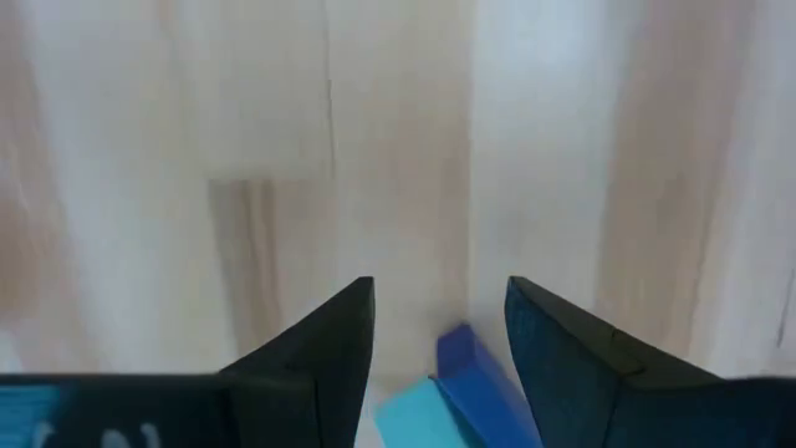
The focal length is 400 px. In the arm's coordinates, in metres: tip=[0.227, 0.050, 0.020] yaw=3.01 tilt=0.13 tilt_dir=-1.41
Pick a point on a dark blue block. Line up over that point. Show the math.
Dark blue block: at (463, 365)
Where the gripper would land: (436, 256)
Error right in the image ≈ 0.011 m
Error up in the image ≈ -0.045 m
Image right, in the arm's axes = (cos(yaw), sin(yaw)) = (cos(3.01), sin(3.01)) = (-0.991, 0.131)
Image up, in the arm's axes = (-sin(yaw), cos(yaw)) = (-0.131, -0.991)
Move = error right × image right + error up × image up = 0.011 × (-0.991, 0.131) + (-0.045) × (-0.131, -0.991) = (-0.005, 0.046) m
Target = tip + move = (0.227, 0.050) + (-0.005, 0.046) = (0.222, 0.096) m
Distance to move = √((-0.005)² + 0.046²) = 0.046 m
Lined up before moving (within 0.02 m)? 0.046 ≥ 0.02, so no
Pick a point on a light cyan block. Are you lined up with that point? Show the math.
Light cyan block: at (413, 417)
Where the gripper would land: (436, 256)
Error right in the image ≈ -0.007 m
Error up in the image ≈ -0.066 m
Image right, in the arm's axes = (cos(yaw), sin(yaw)) = (cos(3.01), sin(3.01)) = (-0.991, 0.131)
Image up, in the arm's axes = (-sin(yaw), cos(yaw)) = (-0.131, -0.991)
Move = error right × image right + error up × image up = -0.007 × (-0.991, 0.131) + (-0.066) × (-0.131, -0.991) = (0.016, 0.064) m
Target = tip + move = (0.227, 0.050) + (0.016, 0.064) = (0.243, 0.114) m
Distance to move = √(0.016² + 0.064²) = 0.066 m
Lined up (within 0.02 m)? 0.066 ≥ 0.02, so no
